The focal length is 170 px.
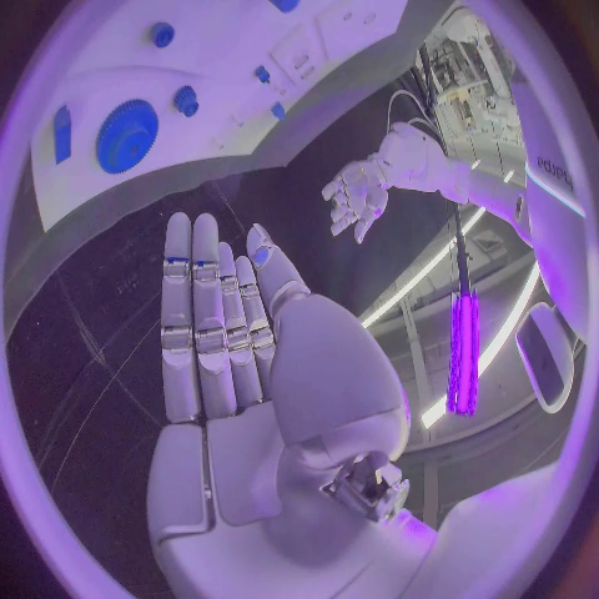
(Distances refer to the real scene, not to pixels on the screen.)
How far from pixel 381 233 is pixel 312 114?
95.2cm

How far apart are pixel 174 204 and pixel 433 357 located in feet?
10.96

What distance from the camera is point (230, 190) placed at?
0.89 metres

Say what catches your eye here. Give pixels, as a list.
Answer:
- gear (129, 132)

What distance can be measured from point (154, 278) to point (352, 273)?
119.5 cm

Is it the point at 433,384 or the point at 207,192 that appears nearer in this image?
the point at 207,192

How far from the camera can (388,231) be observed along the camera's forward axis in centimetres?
110.7

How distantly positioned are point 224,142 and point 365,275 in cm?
118.5

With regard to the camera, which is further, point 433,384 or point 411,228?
point 433,384

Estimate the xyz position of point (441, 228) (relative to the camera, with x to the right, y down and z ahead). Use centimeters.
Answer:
(134.4, -51.4, 113.4)

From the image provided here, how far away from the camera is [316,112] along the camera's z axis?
366 mm

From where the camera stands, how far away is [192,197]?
740 millimetres

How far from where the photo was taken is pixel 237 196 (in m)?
0.91

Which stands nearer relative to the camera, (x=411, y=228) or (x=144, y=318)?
(x=144, y=318)

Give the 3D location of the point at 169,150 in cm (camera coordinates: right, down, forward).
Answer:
(-15.4, -14.7, 14.2)

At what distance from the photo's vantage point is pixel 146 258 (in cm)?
52.6

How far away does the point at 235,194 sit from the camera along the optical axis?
35.48 inches

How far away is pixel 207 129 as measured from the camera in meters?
0.17
